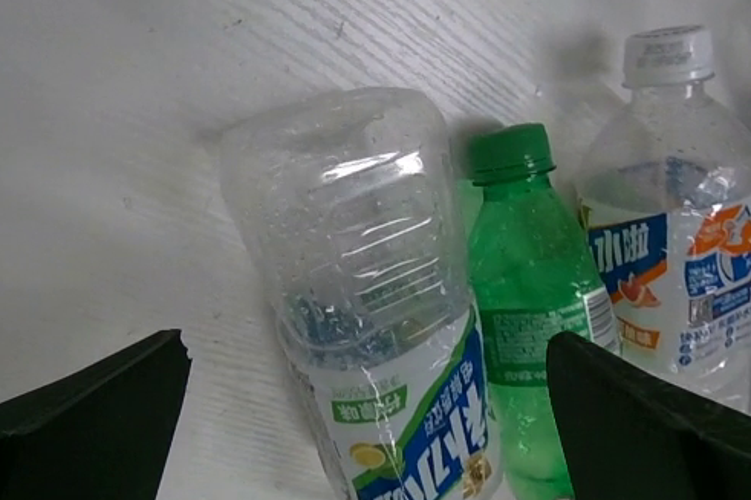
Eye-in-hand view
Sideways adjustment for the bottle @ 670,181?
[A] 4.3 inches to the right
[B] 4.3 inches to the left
[A] 4.3 inches to the right
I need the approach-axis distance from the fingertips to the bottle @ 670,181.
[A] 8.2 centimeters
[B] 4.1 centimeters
[A] 8.2 centimeters
